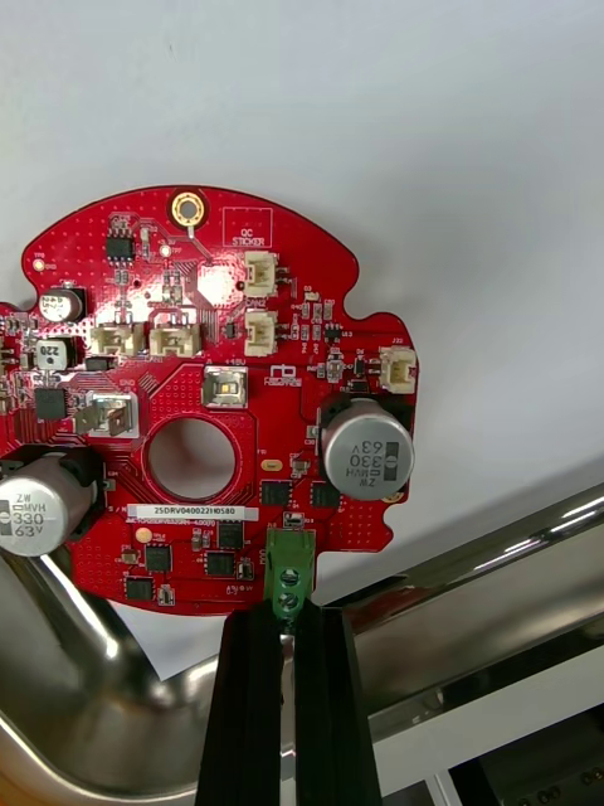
Q1. Please check if the silver cylindrical component at column 364, row 448's width goes beyond 3 cm.
A1. No.

